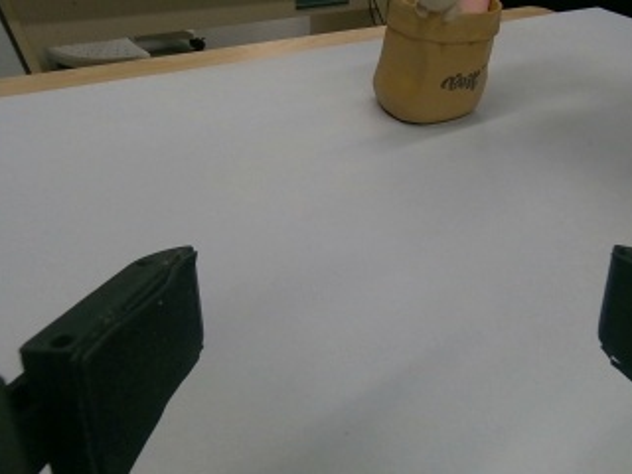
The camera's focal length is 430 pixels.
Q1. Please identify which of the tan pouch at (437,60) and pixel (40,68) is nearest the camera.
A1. the tan pouch at (437,60)

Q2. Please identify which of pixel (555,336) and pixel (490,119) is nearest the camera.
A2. pixel (555,336)

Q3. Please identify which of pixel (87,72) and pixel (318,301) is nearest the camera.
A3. pixel (318,301)

